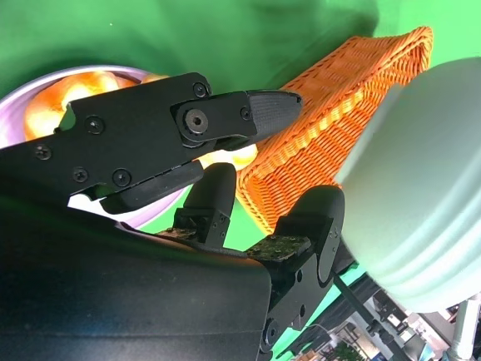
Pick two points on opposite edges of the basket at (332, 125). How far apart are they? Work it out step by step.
True span: about 26.1 cm
Edges: (245, 211), (388, 37)
Span in pixels = sqrt((388 - 245)^2 + (211 - 37)^2) = 225 px
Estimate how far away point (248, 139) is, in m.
0.096
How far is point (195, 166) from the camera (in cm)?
8.8
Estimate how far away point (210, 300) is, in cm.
6.6
